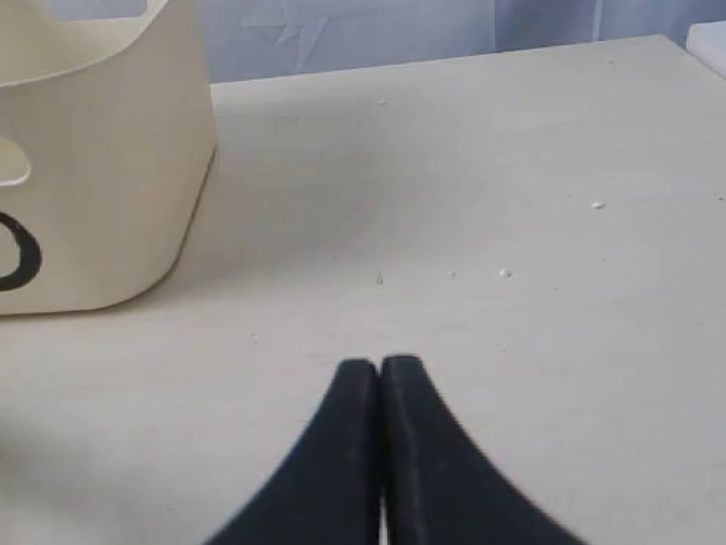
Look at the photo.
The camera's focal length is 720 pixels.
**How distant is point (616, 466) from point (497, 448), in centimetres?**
Approximately 5.0 centimetres

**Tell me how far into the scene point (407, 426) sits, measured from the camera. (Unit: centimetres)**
Approximately 9.5 centimetres

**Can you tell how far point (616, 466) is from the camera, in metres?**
Approximately 0.318 metres

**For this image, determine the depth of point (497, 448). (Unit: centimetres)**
Approximately 32.9 centimetres

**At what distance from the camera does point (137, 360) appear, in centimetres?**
Approximately 38.6 centimetres

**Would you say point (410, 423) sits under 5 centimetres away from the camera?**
No

